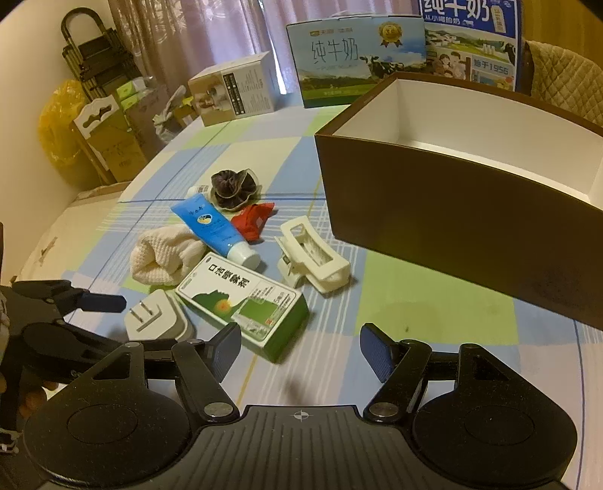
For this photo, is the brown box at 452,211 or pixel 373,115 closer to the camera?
The brown box at 452,211 sits closer.
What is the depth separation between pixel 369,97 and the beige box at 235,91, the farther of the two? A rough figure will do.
By about 0.27 m.
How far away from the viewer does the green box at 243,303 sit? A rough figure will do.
Somewhere near 0.23 m.
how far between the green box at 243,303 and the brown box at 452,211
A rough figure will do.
Around 0.18 m.
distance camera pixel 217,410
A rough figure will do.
Pixel 217,410 sits about 0.06 m away.
